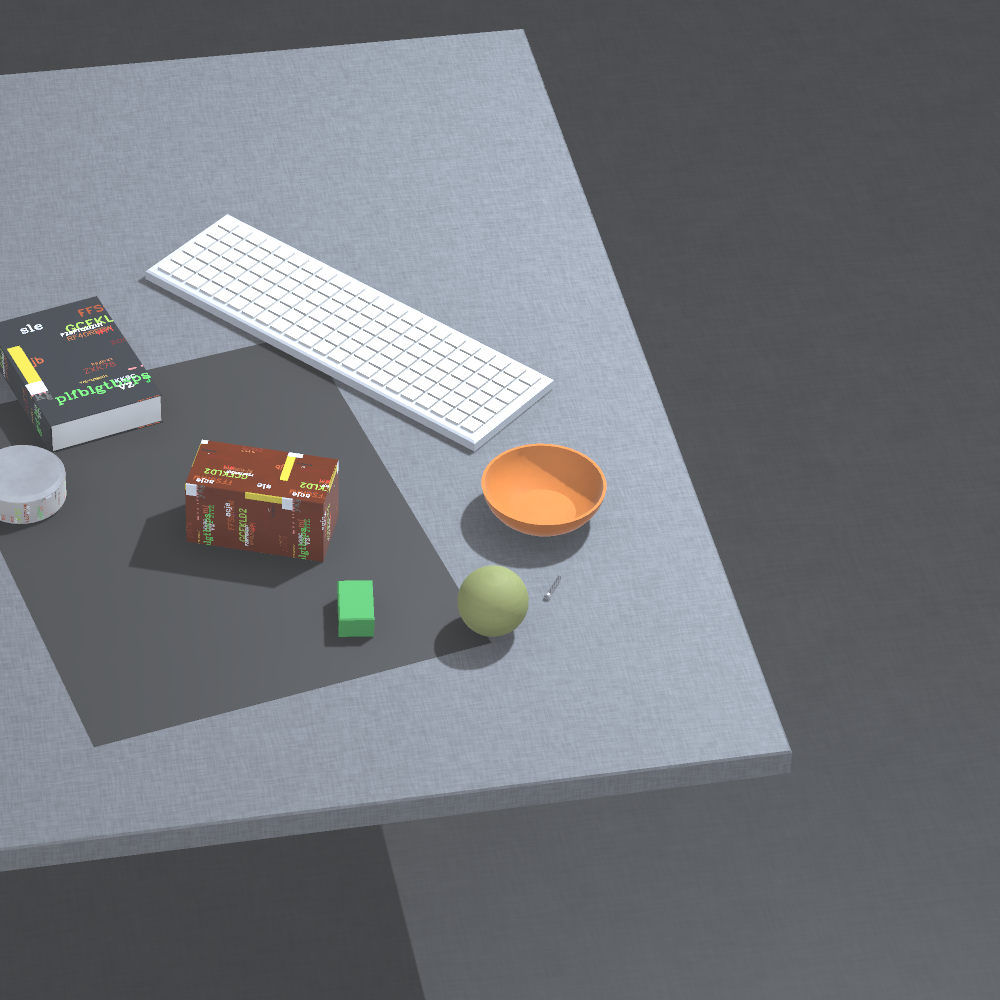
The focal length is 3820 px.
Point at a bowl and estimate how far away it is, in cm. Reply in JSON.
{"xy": [543, 489], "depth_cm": 373.5}
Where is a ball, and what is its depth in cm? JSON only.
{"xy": [493, 601], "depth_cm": 353.3}
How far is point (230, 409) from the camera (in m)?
3.818
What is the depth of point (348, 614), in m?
3.560
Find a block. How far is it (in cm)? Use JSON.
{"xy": [355, 608], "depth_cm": 356.7}
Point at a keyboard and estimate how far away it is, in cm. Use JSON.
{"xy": [351, 331], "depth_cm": 389.2}
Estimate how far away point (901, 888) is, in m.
4.307
